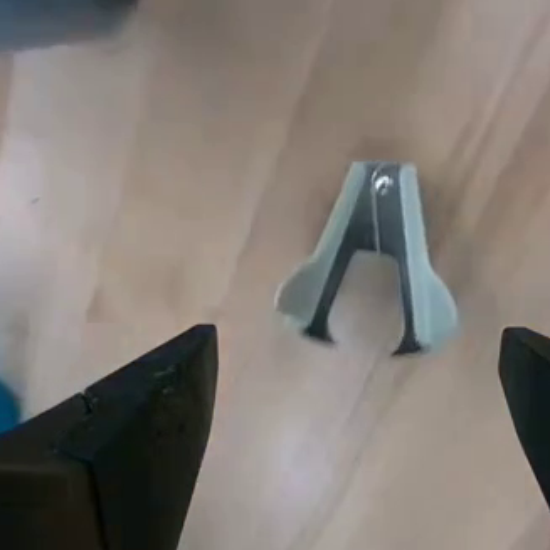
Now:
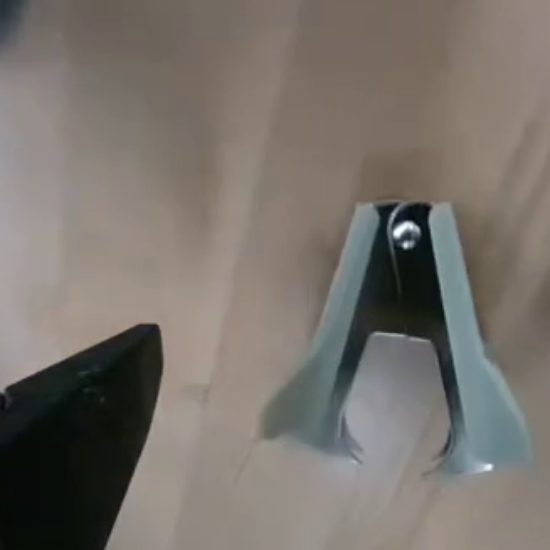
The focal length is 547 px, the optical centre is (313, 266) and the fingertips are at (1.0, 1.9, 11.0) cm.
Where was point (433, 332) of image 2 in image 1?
[396, 252]
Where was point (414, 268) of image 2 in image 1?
[387, 207]
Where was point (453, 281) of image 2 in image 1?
[412, 217]
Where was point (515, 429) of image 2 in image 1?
[450, 320]
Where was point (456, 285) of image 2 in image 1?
[414, 220]
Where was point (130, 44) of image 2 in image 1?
[207, 41]
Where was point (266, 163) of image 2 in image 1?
[289, 132]
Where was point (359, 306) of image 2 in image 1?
[347, 232]
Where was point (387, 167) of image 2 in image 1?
[373, 140]
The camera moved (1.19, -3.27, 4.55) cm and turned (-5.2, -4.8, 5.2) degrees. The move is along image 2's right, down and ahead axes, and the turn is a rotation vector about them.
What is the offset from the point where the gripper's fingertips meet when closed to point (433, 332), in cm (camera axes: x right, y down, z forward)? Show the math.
Same point in image 1: (396, 252)
Lens distortion: small
With the camera's turn undone = (396, 252) rotated by (5.2, 4.8, -5.2) degrees = (440, 192)
Shift in y = 192 - 332 = -140 px
Pixels from centre = 192 - 266 = -74 px
Depth = (focal length * move down - pixels from centre * move ahead) / shift = (547 * (-3.27) - (-74) * 4.55) / (-140) = (-1788.69 - (-336.7)) / (-140) = -1451.99 / (-140) = 10.4 cm
Right of the camera = (x - centre x) * depth / focal length = (433 - 313) * 10.4 / 547 = 2.3 cm
Down from the camera = (y - centre y) * depth / focal length = (332 - 266) * 10.4 / 547 = 1.3 cm
Offset = (right, down, depth) - fingertips = (2.3, 1.3, 10.4) - (1.0, 1.9, 11.0) = (1.3, -0.6, -0.6) cm
Between the fingers? yes
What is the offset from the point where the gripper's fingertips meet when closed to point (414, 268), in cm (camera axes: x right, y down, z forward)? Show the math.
Same point in image 1: (387, 207)
Lens distortion: small
With the camera's turn undone = (387, 207) rotated by (5.2, 4.8, -5.2) degrees = (428, 146)
Shift in y = 146 - 268 = -122 px
Pixels from centre = 146 - 266 = -120 px
Depth = (focal length * move down - pixels from centre * move ahead) / shift = (547 * (-3.27) - (-120) * 4.55) / (-122) = (-1788.69 - (-546)) / (-122) = -1242.69 / (-122) = 10.2 cm
Right of the camera = (x - centre x) * depth / focal length = (414 - 313) * 10.2 / 547 = 1.9 cm
Down from the camera = (y - centre y) * depth / focal length = (268 - 266) * 10.2 / 547 = 0.0 cm
Offset = (right, down, depth) - fingertips = (1.9, 0.0, 10.2) - (1.0, 1.9, 11.0) = (0.9, -1.9, -0.8) cm
Between the fingers? no
